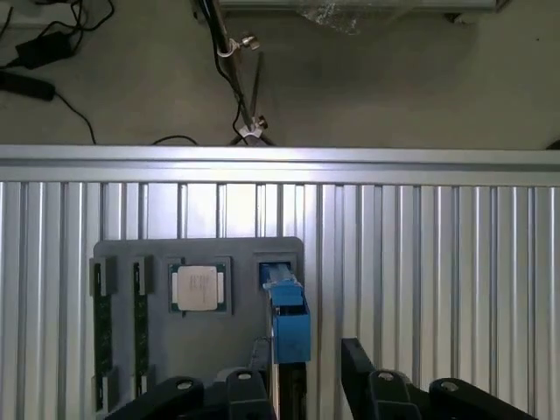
What is the Euclidean distance between the surface at (209, 371) and the surface at (479, 401)? My estimate is 28.6 cm.
What is the Euclidean distance between the surface at (62, 268) and the surface at (513, 248)? My estimate is 45.8 cm.
What is the Euclidean distance between the surface at (14, 60) and the surface at (285, 98)? My estimate is 94.2 cm.
What's farther from the viewpoint: the surface at (285, 98) or the surface at (513, 248)? The surface at (285, 98) is further away.
How far away does the surface at (479, 401) sit from the point where this was shot? It's about 9.6 cm away.
camera to the surface at (209, 371) longer than camera to the surface at (14, 60)? (Y/N) N
